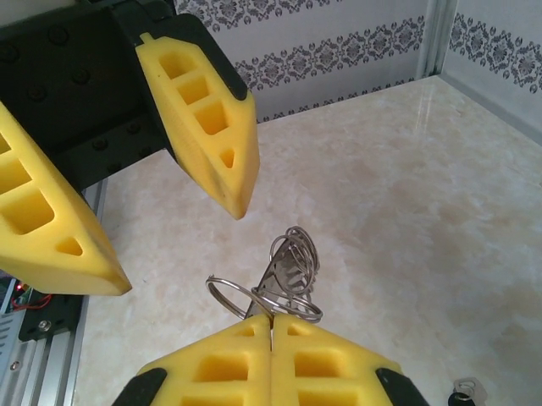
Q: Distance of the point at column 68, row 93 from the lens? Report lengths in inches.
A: Approx. 4.9 in
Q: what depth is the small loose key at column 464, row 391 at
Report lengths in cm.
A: Approx. 30.6 cm
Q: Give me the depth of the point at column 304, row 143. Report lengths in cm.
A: Approx. 61.1 cm
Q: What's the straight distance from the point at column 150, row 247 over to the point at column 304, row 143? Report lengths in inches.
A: Approx. 12.6 in
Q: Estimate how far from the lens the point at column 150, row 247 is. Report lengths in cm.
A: Approx. 49.2 cm
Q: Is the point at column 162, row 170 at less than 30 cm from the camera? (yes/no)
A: No
